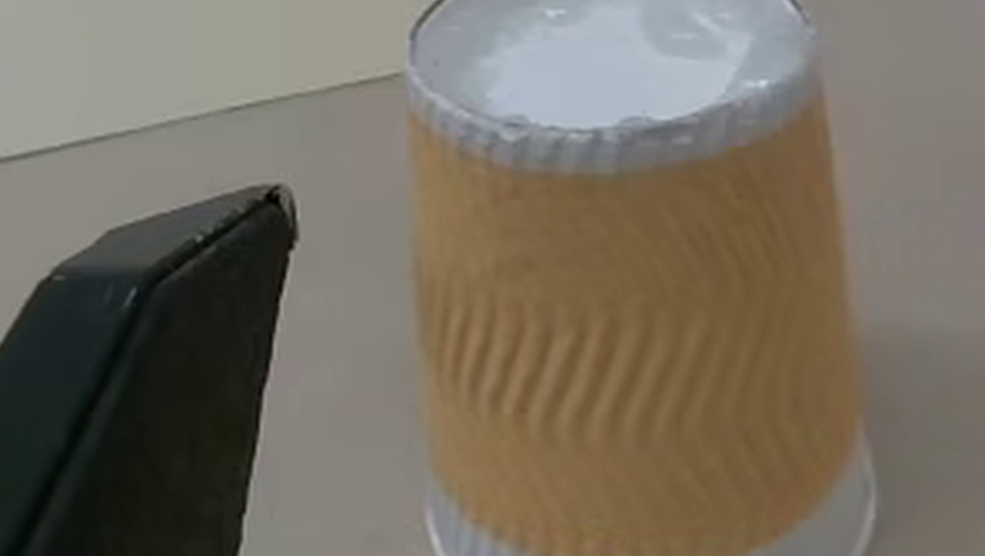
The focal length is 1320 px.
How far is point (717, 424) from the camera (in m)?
0.167
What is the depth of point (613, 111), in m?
0.154
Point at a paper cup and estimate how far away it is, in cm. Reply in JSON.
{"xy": [643, 431], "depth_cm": 16.5}
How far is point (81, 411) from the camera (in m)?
0.067
